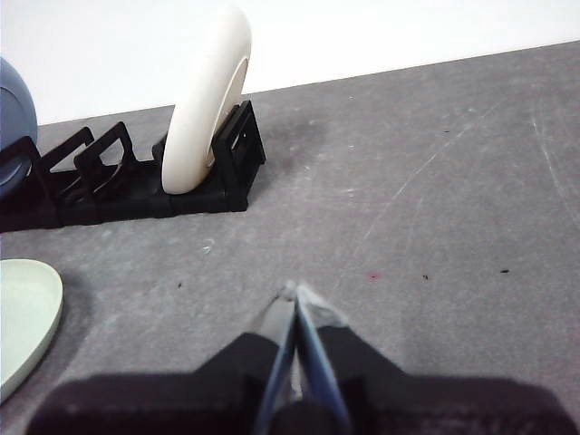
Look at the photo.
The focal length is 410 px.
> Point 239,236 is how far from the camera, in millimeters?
I'd say 384 mm.
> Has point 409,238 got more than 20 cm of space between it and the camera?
yep
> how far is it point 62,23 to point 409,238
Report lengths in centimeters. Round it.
Close to 74 cm.
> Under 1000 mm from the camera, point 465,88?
yep
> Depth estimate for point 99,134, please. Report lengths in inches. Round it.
It's roughly 28 in from the lens.
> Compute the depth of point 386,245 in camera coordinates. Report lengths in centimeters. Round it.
It's about 33 cm away.
